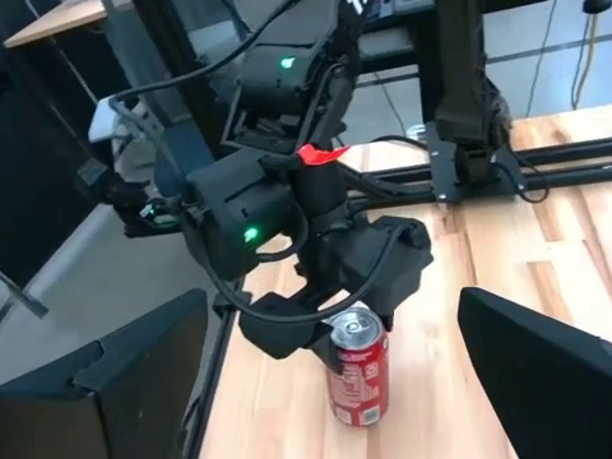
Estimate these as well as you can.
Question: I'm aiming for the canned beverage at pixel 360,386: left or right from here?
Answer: right

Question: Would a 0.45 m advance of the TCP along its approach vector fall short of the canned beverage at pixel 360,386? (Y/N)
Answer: N

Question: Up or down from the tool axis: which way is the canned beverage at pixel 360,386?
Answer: down

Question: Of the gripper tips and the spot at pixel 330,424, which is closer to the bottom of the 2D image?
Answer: the spot at pixel 330,424

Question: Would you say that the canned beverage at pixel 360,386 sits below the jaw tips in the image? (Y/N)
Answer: Y

